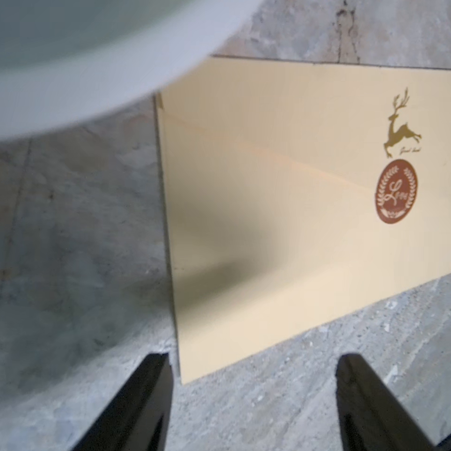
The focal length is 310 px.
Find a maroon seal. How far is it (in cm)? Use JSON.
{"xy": [397, 184], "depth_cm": 15.7}
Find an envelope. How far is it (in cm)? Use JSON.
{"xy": [335, 174], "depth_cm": 13.7}
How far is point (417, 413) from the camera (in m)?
0.209
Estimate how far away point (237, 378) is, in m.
0.134
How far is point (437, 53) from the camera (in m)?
0.152
